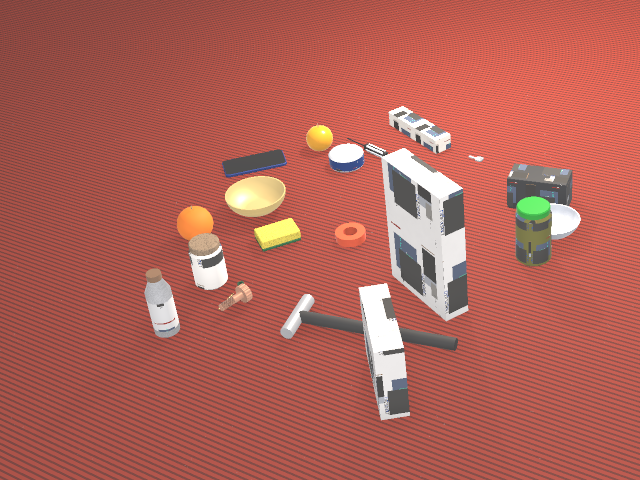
Side to side, the width of the bottle at (161, 305) is about 0.05 meters.
Weighing the box at (426, 232) against the bowl at (255, 196) for camera distance, the nearer is the box.
Looking through the camera, the phone at (254, 163) is about 2.63 meters away.
